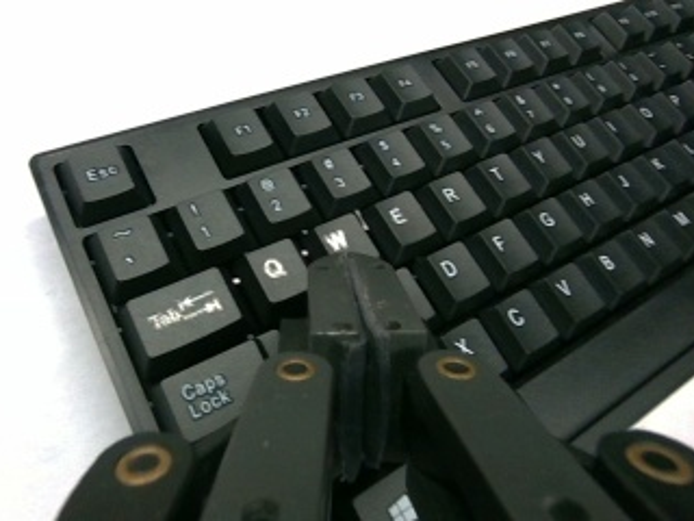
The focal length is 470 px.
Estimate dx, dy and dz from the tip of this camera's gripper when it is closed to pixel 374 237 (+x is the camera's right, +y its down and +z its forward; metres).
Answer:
(0.007, -0.014, 0.015)

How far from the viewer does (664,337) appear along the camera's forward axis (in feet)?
0.45

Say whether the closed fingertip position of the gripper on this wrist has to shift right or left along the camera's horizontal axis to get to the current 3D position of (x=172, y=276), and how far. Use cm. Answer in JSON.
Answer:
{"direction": "left", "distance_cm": 4.1}

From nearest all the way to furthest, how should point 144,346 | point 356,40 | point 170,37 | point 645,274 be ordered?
point 144,346 < point 645,274 < point 170,37 < point 356,40

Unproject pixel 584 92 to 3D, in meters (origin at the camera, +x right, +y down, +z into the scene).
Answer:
(0.085, -0.060, 0.176)

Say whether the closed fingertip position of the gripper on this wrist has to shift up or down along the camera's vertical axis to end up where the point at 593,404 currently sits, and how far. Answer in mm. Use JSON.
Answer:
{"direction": "down", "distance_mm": 28}

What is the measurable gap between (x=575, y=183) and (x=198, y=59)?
0.446 feet

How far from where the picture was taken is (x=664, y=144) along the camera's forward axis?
6.84 inches

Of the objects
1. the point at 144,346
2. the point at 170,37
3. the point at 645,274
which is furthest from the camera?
the point at 170,37

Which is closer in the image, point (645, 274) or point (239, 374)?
point (239, 374)

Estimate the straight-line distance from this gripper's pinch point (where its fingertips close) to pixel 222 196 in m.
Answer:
0.04

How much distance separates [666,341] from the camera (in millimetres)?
137

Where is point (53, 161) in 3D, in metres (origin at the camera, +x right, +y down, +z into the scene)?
(-0.073, -0.025, 0.111)

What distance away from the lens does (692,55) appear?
0.667ft

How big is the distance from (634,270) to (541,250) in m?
0.03

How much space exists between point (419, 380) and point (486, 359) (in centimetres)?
5.4

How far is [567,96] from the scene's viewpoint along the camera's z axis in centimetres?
17.0

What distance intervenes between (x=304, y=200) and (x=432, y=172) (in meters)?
0.04

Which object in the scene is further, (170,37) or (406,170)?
(170,37)

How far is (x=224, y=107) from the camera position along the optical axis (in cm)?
13.1

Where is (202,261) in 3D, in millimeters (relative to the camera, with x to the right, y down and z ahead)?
(-34, 0, 110)

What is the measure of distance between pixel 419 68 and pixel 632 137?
0.253 feet

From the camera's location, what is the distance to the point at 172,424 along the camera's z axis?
0.09 metres

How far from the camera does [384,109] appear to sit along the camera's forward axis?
0.14m

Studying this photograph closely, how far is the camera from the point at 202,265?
0.361 ft

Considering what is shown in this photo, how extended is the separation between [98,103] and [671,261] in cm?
18.4

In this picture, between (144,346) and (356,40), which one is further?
(356,40)
